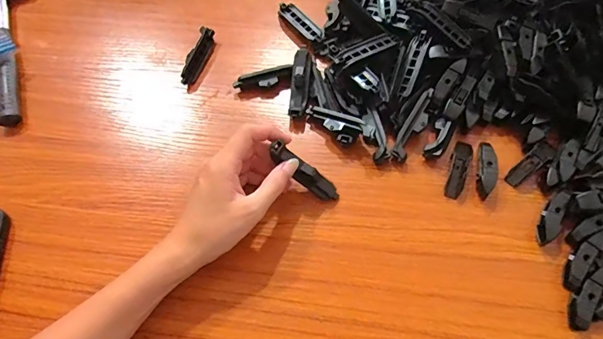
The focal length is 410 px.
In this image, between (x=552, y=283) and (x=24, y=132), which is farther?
(x=24, y=132)

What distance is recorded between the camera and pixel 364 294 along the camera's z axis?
323 millimetres

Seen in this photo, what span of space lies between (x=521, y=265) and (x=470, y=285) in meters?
0.05

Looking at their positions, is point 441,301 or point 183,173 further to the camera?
point 183,173

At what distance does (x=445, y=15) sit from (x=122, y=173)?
345 mm

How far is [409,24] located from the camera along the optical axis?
0.41m

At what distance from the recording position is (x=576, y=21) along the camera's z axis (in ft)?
1.29

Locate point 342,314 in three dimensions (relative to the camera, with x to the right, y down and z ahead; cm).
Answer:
(3.2, 11.3, 31.8)

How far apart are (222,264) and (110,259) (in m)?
0.10

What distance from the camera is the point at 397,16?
412mm

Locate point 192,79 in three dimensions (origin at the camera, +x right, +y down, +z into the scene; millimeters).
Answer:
(-115, -95, 430)

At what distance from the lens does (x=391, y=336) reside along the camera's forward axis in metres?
0.31

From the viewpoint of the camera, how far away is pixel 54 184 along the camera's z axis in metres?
0.39

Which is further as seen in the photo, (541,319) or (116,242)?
(116,242)

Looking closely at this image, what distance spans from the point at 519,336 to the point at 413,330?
0.254ft

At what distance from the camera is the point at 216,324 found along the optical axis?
0.32 meters

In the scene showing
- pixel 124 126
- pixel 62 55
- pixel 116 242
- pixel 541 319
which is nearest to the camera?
pixel 541 319

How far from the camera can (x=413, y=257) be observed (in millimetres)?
336

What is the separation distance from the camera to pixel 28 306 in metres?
0.34

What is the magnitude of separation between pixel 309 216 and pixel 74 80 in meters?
0.30

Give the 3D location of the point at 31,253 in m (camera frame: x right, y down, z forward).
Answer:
(-0.239, 0.074, 0.359)

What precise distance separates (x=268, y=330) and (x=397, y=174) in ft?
0.58

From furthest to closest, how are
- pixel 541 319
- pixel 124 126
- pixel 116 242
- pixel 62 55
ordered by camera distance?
pixel 62 55
pixel 124 126
pixel 116 242
pixel 541 319
